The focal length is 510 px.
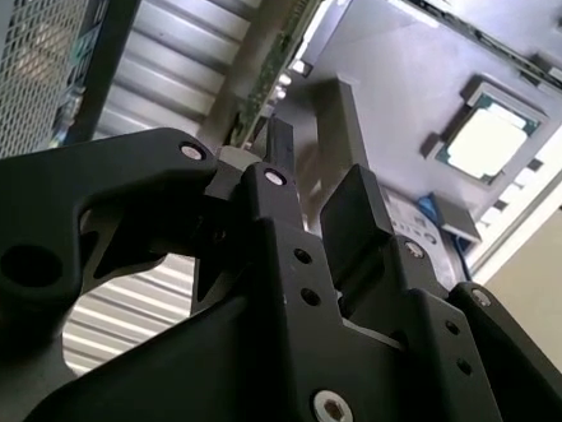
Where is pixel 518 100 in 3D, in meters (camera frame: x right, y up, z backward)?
(0.156, 0.073, -0.323)

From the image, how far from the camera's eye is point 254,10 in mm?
303

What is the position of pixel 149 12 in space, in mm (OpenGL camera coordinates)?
(-80, 122, -303)

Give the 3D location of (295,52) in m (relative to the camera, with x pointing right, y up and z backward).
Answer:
(0.007, 0.076, -0.238)

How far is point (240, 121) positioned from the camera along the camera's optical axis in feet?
0.951

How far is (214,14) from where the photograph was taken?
0.304 meters

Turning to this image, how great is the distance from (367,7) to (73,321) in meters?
0.366

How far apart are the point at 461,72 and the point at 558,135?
0.305 feet

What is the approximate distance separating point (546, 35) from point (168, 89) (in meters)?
0.242

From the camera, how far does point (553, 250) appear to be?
148.4 cm

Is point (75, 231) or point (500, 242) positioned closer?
point (75, 231)

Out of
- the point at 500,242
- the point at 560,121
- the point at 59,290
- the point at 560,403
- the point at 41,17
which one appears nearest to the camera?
the point at 59,290

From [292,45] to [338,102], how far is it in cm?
6.3

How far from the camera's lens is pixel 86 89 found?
310 mm

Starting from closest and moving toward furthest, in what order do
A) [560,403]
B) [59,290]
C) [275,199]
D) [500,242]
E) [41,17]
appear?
[59,290], [560,403], [275,199], [41,17], [500,242]

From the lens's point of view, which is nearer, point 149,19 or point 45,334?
point 45,334

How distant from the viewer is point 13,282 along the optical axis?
6.4 cm

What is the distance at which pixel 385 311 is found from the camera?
10.7 centimetres

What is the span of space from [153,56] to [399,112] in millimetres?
164

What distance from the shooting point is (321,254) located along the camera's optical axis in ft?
0.306

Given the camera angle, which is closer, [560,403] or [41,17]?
[560,403]

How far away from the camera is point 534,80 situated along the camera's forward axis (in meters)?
0.307

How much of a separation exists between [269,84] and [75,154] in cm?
17.7
